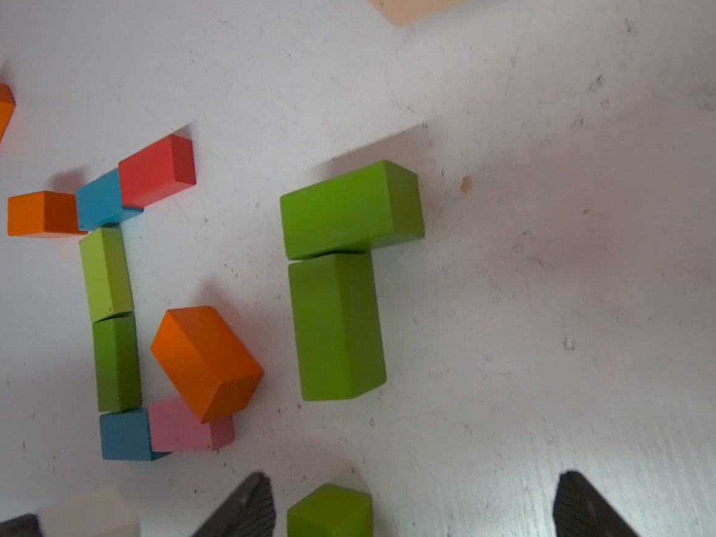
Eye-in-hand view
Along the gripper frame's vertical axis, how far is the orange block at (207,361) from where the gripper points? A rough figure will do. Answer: down by 60mm
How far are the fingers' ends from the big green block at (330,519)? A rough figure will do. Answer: around 117mm
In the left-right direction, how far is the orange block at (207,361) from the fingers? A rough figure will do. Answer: left by 117mm
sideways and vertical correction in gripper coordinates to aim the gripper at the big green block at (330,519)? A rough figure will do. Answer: left by 41mm, down by 94mm
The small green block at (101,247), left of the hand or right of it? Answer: left
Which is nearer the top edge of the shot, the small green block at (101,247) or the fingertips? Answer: the small green block at (101,247)
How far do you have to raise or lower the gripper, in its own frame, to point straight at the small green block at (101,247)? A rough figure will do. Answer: down by 38mm
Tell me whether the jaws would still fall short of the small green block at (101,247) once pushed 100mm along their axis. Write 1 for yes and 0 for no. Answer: 1
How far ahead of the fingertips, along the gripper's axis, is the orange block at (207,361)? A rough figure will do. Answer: around 116mm
